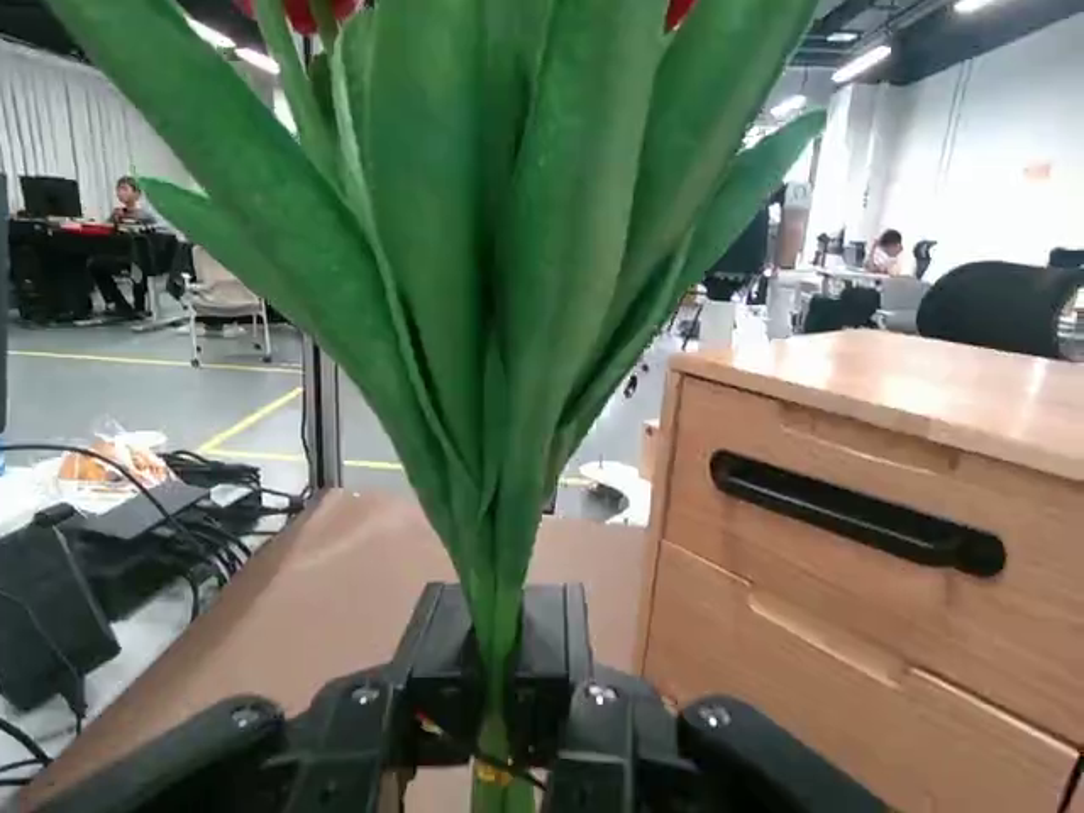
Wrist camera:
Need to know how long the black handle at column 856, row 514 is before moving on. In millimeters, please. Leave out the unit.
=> 196
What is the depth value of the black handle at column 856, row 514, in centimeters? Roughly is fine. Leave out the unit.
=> 42
